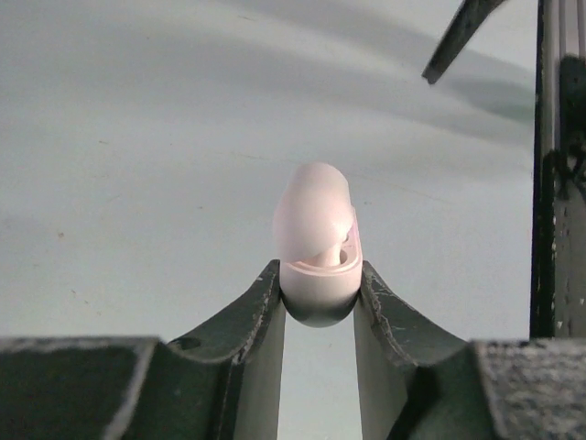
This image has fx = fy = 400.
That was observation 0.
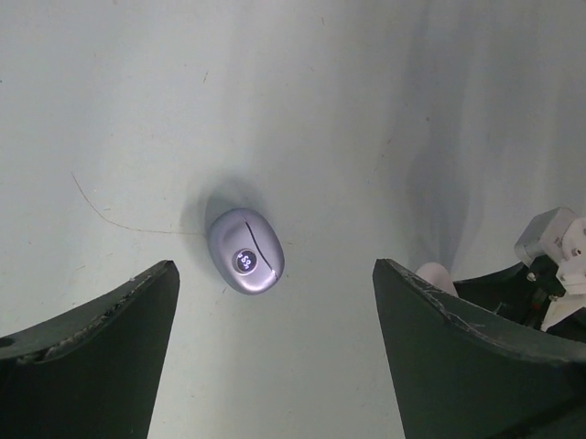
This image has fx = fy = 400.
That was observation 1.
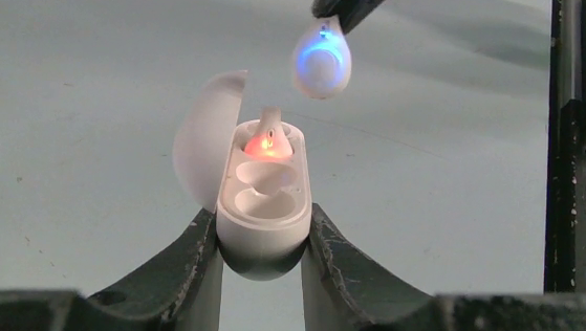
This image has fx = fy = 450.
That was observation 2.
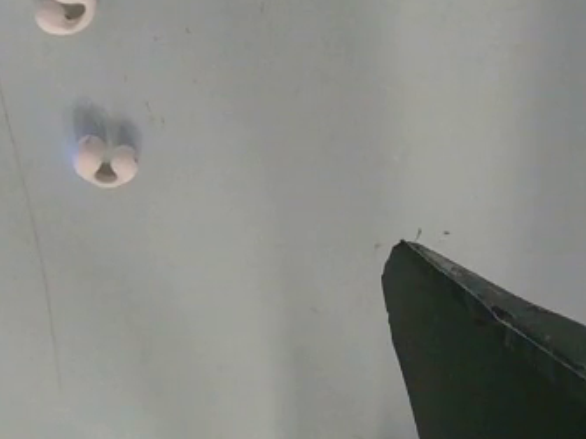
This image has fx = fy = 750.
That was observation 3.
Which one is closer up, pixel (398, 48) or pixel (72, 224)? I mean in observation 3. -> Pixel (398, 48) is nearer the lens.
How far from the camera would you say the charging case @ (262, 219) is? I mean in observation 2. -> Around 11.3 centimetres.
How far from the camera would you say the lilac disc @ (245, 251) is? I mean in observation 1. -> Depth: 27.7 centimetres.
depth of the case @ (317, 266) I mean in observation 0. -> Around 10.8 centimetres.
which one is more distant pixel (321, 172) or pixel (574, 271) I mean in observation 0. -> Pixel (574, 271) lies farther out.
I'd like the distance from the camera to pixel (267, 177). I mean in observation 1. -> The depth is 30.4 centimetres.
